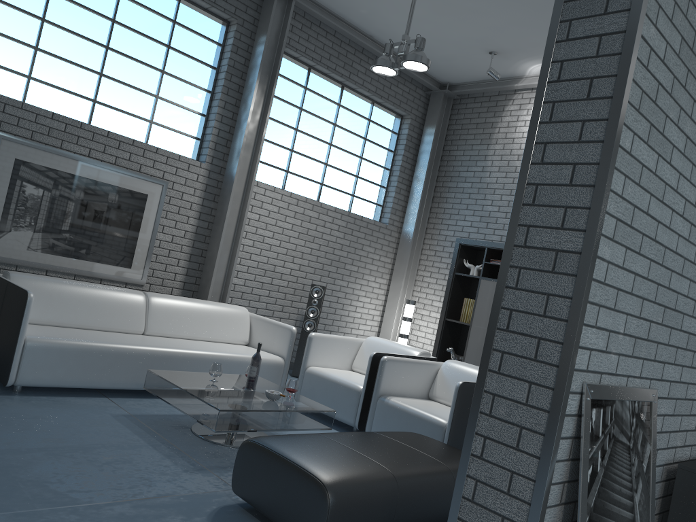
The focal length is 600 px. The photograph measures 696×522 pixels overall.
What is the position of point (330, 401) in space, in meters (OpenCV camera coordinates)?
(-0.14, 1.12, 4.81)

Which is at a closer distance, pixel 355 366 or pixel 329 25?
pixel 355 366

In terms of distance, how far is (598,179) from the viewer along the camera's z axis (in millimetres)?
1879

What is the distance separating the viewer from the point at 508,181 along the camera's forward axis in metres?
7.37

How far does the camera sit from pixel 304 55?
6.70 meters

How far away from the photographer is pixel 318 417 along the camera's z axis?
3845mm

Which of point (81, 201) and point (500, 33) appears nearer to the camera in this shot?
point (81, 201)

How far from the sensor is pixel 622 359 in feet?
6.96

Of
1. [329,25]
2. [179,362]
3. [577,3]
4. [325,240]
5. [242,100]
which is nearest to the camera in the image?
[577,3]

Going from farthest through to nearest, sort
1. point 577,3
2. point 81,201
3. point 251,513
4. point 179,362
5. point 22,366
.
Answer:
point 81,201
point 179,362
point 22,366
point 251,513
point 577,3

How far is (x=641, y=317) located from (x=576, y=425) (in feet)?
1.78

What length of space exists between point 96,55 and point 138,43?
1.43 ft

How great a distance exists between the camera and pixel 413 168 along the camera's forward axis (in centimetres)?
818

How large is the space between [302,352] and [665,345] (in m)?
4.62

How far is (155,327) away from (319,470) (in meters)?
2.88

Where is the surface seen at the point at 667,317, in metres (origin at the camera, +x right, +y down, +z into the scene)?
(1.27, 0.22, 2.39)

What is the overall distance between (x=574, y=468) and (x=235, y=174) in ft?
15.2

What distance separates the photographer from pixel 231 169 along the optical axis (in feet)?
19.7

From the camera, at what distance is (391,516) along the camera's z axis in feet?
8.71

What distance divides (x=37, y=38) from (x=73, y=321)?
2433 mm

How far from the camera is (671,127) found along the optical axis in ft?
7.15

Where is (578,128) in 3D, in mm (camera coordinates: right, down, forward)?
(749, -431, 1963)

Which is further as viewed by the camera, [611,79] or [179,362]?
[179,362]
